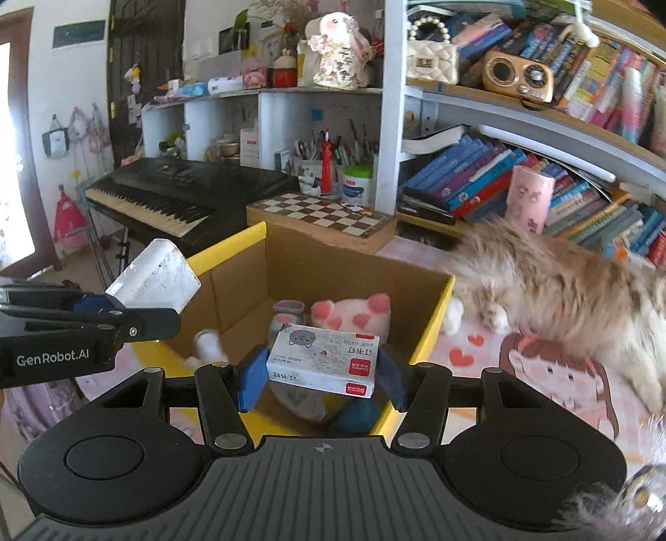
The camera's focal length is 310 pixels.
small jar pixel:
(287, 310)
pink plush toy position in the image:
(354, 314)
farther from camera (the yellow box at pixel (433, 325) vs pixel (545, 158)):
pixel (545, 158)
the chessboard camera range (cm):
57.5
